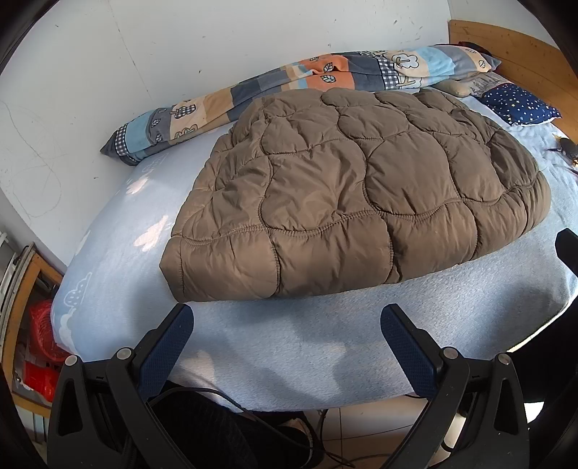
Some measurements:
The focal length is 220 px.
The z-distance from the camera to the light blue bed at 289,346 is 20.1 centimeters.
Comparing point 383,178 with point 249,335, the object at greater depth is point 249,335.
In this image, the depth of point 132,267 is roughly 33.5 centimeters.
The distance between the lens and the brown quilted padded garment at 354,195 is 18.1 centimeters.
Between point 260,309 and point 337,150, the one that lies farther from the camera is point 260,309.
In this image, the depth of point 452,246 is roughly 15.7 centimeters.
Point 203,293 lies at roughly 19.4 centimeters from the camera.
